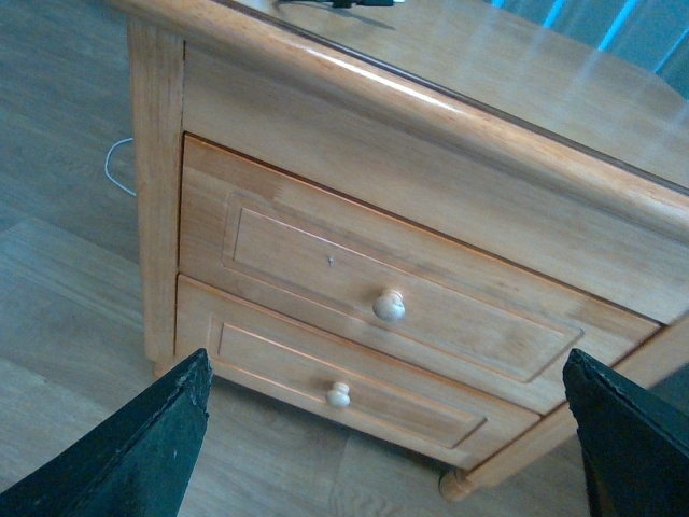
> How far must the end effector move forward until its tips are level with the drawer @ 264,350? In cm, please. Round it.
26 cm
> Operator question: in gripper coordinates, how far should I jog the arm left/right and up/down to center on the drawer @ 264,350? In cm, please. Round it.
9 cm left / 23 cm down
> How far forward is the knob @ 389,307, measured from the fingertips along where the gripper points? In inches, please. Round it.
8 in
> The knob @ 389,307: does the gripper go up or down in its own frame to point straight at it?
Down
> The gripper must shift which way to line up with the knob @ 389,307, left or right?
Right
